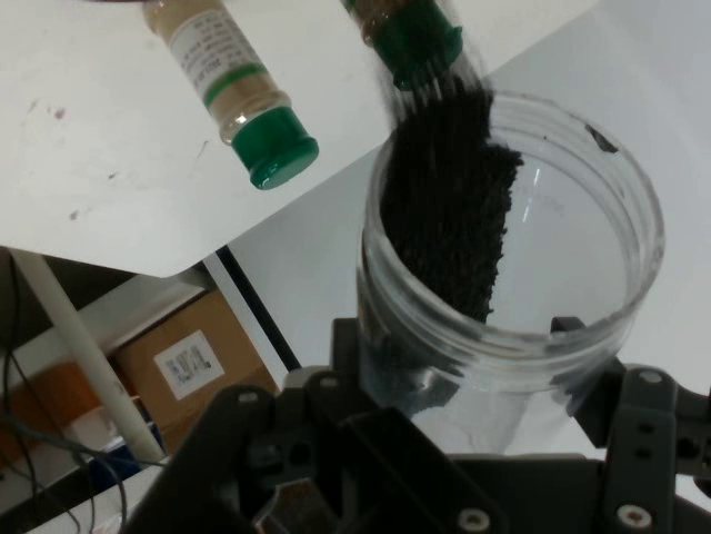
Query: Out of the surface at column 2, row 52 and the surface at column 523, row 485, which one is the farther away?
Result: surface at column 2, row 52
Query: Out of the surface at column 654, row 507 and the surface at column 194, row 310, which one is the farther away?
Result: surface at column 194, row 310
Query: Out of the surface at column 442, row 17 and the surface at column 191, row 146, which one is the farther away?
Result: surface at column 191, row 146
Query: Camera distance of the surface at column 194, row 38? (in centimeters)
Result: 30.8
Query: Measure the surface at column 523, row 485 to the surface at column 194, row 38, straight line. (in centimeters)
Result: 26.3
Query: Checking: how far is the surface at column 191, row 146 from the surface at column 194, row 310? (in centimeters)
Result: 80.8
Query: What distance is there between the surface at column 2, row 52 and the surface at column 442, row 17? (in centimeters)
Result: 19.1
